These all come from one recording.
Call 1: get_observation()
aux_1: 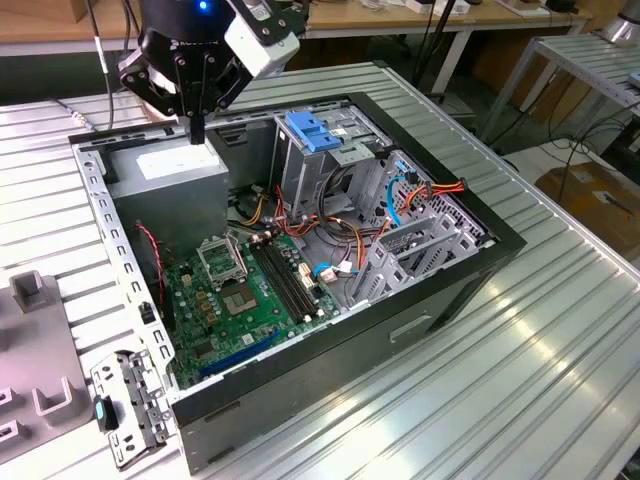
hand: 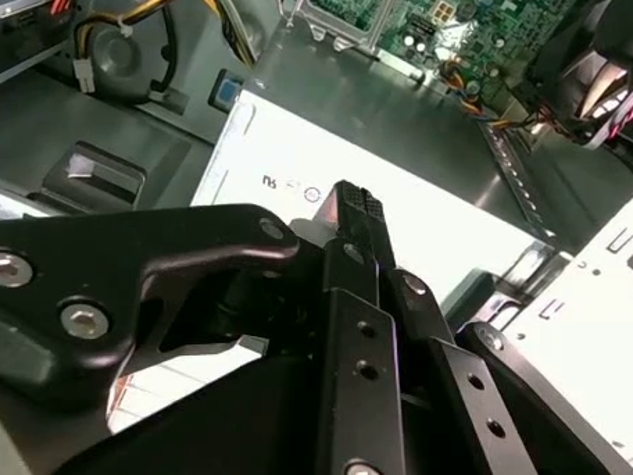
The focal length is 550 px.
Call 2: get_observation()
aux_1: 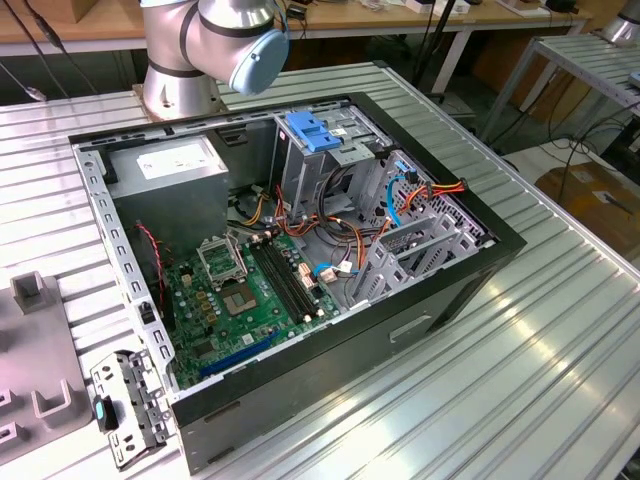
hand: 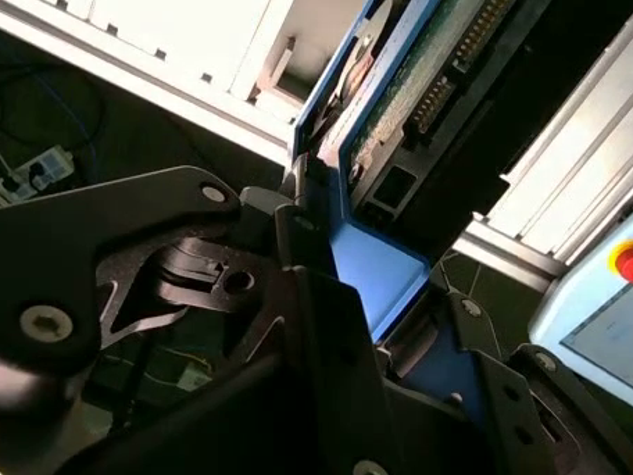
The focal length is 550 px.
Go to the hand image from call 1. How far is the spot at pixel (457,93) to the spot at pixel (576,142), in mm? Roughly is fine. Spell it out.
one hundred thirty-seven millimetres

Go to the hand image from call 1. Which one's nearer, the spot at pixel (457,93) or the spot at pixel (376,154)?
the spot at pixel (376,154)

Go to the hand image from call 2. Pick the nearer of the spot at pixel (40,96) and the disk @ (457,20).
the disk @ (457,20)

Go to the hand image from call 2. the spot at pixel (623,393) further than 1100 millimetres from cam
nope

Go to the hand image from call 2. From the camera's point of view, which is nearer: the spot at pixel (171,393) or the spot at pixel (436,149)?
the spot at pixel (436,149)

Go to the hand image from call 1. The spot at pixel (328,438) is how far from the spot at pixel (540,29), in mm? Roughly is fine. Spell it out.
three hundred seven millimetres

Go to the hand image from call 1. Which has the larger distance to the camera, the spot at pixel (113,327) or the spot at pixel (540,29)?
the spot at pixel (540,29)

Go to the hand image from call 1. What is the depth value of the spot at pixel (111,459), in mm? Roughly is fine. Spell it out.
sixty-one millimetres

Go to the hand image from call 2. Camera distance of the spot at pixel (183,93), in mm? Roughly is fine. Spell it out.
four hundred fifty-seven millimetres

